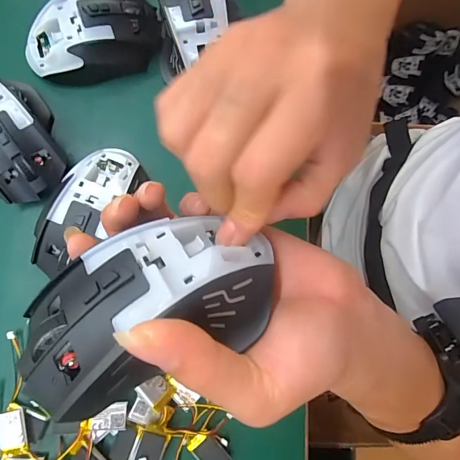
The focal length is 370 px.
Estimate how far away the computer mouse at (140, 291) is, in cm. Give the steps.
Edge pixels: (17, 365), (274, 257)
Physical span ≈ 11.2 cm
Span in the image = sqrt((274 - 17)^2 + (365 - 257)^2) = 279 px
Depth = focal length * physical span / span in the image = 370 * 11.2 / 279 = 14.9 cm
